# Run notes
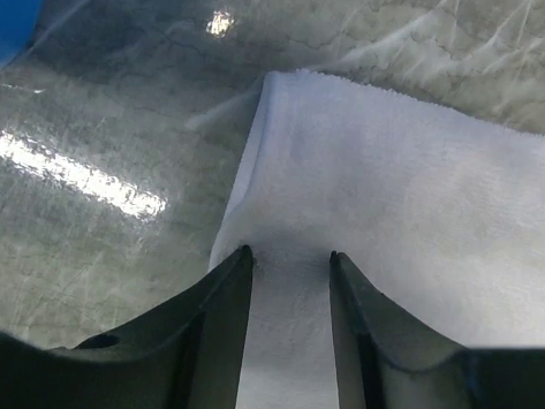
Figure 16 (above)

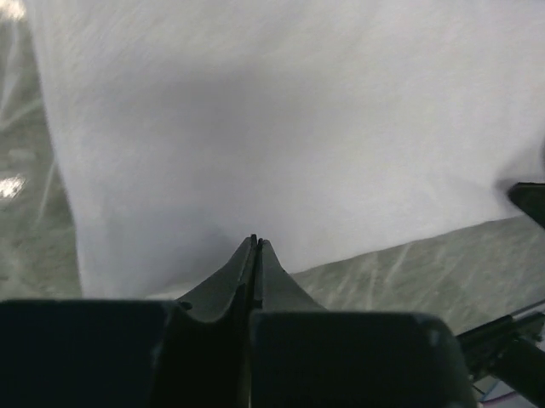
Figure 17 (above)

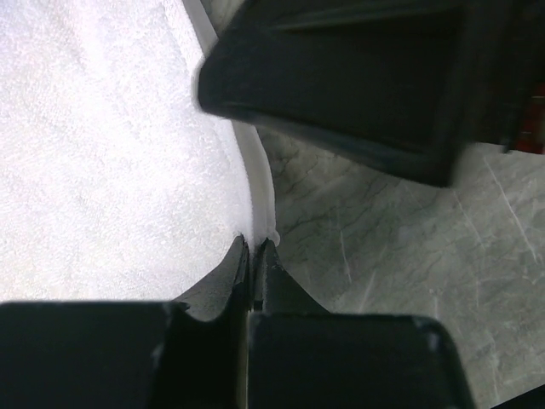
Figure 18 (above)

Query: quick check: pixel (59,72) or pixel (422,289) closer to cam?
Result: pixel (59,72)
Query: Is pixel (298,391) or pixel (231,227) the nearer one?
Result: pixel (298,391)
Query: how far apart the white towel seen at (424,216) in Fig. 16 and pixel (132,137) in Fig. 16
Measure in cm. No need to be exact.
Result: 10
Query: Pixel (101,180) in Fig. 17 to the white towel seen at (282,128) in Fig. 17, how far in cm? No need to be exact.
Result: 10
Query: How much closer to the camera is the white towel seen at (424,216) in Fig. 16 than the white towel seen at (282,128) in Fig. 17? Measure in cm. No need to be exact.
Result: 4
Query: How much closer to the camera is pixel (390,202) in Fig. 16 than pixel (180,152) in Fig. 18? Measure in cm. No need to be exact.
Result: 2
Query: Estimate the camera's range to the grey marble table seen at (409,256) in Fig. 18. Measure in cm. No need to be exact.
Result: 19
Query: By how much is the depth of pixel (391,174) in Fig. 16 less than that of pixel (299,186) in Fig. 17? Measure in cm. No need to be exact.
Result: 6
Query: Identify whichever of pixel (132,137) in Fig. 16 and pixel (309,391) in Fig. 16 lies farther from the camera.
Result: pixel (309,391) in Fig. 16
